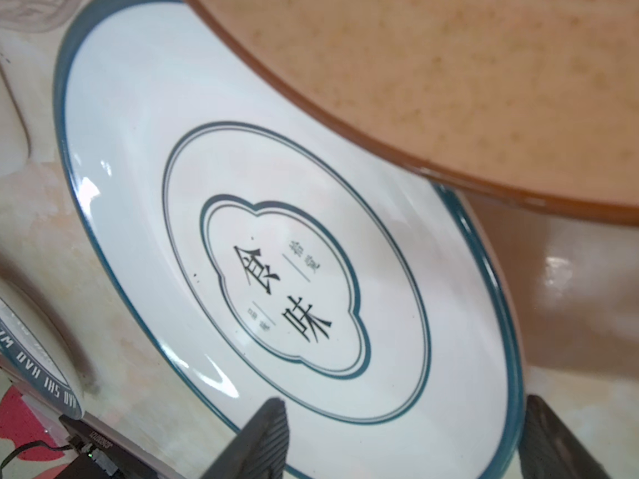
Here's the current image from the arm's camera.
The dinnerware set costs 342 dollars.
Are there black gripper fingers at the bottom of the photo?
Yes, there are.
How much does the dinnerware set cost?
342 dollars
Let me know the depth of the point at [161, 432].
37cm
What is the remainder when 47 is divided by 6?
The remainder is 5.
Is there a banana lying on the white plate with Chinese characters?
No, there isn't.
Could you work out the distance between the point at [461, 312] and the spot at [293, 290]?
7cm
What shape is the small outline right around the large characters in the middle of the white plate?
A four-lobed flower shape
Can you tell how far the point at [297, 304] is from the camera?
14cm
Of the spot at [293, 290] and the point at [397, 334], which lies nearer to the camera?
the point at [397, 334]
